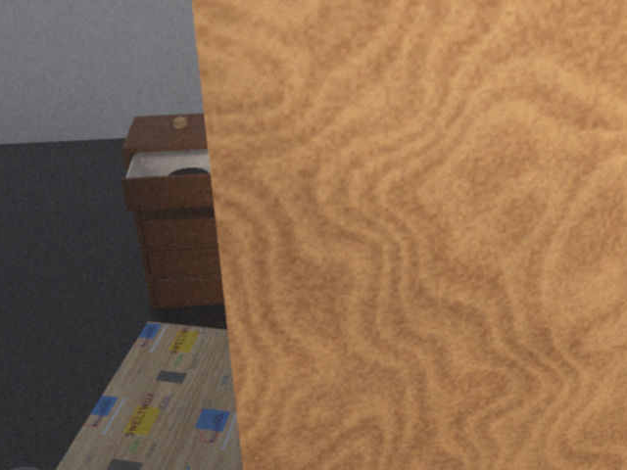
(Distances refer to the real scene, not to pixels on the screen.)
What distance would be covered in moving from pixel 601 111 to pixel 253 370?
19.1 centimetres

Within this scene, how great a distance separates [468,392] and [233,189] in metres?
0.17

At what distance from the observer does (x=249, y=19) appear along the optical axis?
23.1 cm

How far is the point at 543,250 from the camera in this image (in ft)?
1.01

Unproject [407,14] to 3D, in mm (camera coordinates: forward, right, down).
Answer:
(240, 34, -80)

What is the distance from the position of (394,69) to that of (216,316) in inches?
92.01

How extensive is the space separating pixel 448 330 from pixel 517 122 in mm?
107

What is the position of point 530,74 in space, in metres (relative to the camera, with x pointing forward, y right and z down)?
(0.261, 0.085, -0.063)

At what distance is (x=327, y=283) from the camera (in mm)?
296

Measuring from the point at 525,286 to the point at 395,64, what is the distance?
0.434 feet

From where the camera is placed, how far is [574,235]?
12.07 inches

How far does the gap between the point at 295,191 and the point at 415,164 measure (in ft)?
0.17

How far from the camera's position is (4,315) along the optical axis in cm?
255.0

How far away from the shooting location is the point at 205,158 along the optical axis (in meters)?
2.37

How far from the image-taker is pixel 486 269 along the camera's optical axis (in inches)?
12.12

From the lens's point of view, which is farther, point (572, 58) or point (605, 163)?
point (605, 163)

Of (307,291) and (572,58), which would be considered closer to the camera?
(572,58)

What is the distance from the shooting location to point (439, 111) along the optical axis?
10.32 inches

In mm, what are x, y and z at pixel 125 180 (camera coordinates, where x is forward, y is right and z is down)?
(2069, -586, -170)

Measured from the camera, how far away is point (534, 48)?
0.26 m
